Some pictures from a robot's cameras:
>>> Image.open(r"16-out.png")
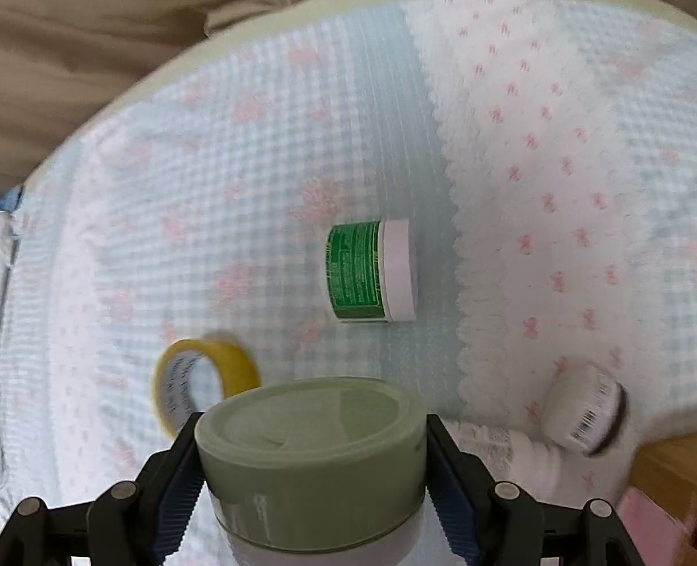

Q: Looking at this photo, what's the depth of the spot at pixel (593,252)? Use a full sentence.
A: The spot at pixel (593,252) lies at roughly 21.9 cm from the camera.
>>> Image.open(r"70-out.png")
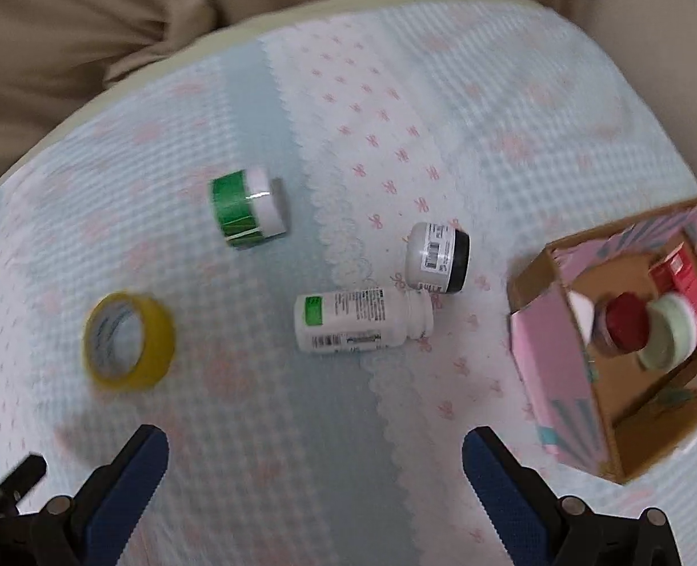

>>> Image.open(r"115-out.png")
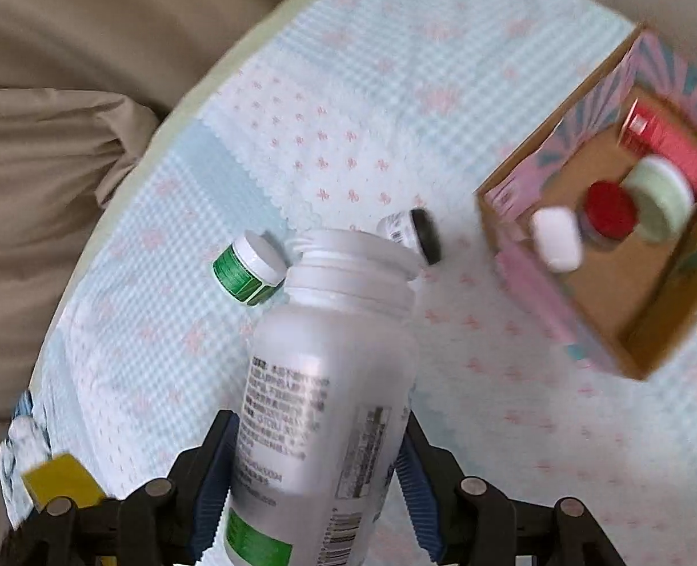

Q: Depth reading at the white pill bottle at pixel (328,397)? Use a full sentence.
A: The white pill bottle at pixel (328,397) appears at a camera distance of 7.3 cm.
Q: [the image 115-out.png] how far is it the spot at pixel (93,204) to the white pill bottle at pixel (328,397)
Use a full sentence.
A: A string stretched from the spot at pixel (93,204) to the white pill bottle at pixel (328,397) would measure 87.8 cm.
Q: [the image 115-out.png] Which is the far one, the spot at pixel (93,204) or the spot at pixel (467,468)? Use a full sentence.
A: Of the spot at pixel (93,204) and the spot at pixel (467,468), the camera is farther from the spot at pixel (93,204).
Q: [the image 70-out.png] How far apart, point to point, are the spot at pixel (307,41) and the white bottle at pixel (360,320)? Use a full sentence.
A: The Euclidean distance from the spot at pixel (307,41) to the white bottle at pixel (360,320) measures 42.4 cm.
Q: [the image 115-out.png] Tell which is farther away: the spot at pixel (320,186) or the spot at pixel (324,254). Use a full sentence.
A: Comparing how far the spot at pixel (320,186) and the spot at pixel (324,254) are from the camera, the farther is the spot at pixel (320,186).
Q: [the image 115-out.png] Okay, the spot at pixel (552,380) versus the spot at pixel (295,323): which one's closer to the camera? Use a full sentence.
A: Between the spot at pixel (552,380) and the spot at pixel (295,323), the one that comes first in depth is the spot at pixel (295,323).
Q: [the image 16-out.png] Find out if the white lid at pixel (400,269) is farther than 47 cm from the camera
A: No.
